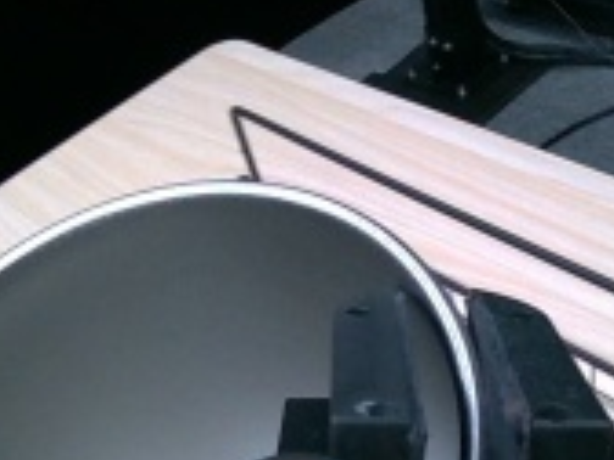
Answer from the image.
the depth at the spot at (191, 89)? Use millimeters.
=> 617 mm
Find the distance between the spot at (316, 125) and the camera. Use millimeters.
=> 540 mm
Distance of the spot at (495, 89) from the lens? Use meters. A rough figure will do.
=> 1.61 m
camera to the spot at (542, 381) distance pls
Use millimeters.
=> 73 mm
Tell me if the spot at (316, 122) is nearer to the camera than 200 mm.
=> no
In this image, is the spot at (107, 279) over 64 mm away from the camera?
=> yes
